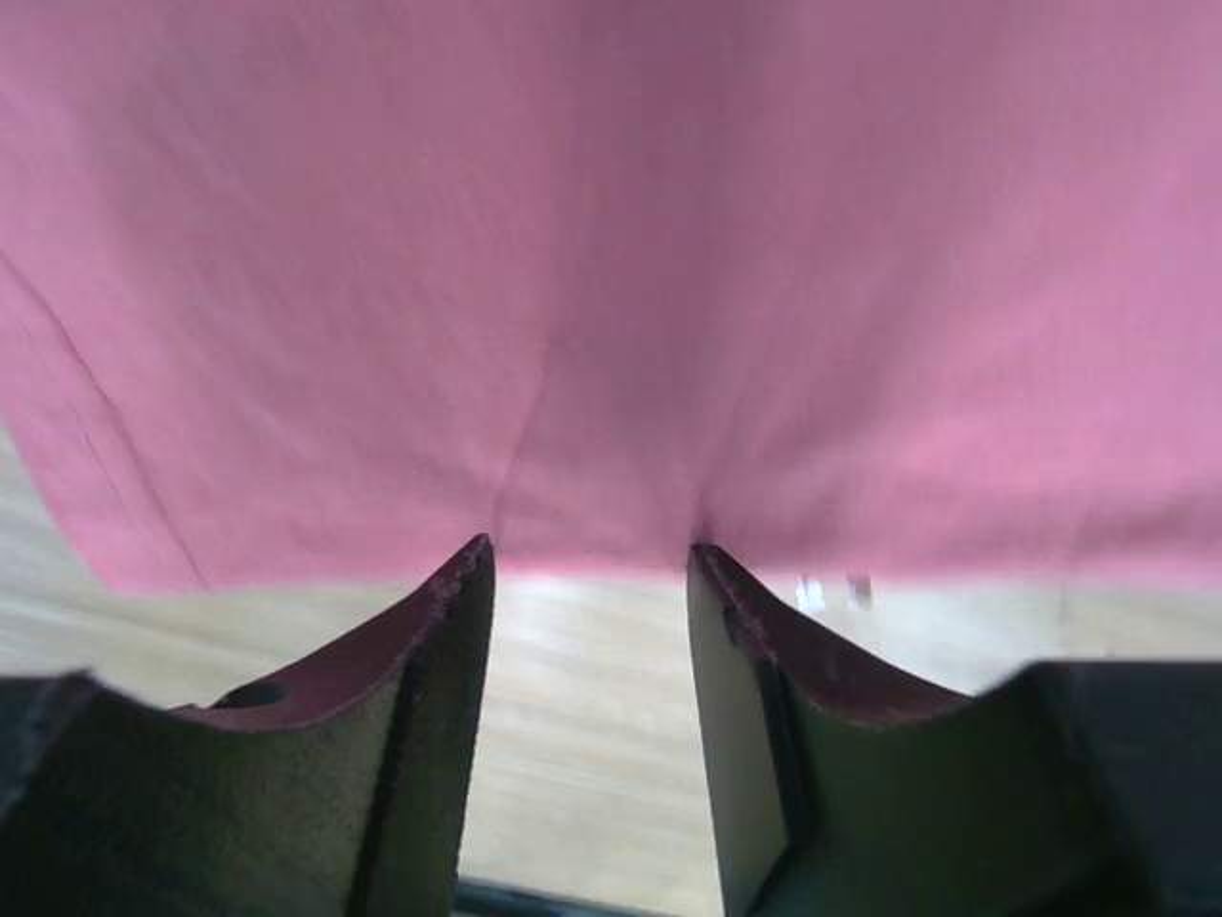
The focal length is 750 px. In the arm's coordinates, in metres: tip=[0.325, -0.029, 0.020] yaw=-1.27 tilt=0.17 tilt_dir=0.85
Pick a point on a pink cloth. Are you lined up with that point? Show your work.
Pink cloth: at (816, 285)
Going straight down, the gripper lands at: (600, 518)
Offset right in the image ≈ 0.034 m
Offset up in the image ≈ 0.058 m
Image right, in the arm's axes = (cos(yaw), sin(yaw)) = (cos(-1.27), sin(-1.27)) = (0.296, -0.955)
Image up, in the arm's axes = (-sin(yaw), cos(yaw)) = (0.955, 0.296)
Move = offset right · image right + offset up · image up = 0.034 · (0.296, -0.955) + 0.058 · (0.955, 0.296) = (0.065, -0.015) m
Goal = tip + move = (0.325, -0.029) + (0.065, -0.015) = (0.390, -0.044) m
Length of the move = √(0.065² + (-0.015)²) = 0.067 m
Lined up (within 0.02 m)? 0.067 ≥ 0.02, so no
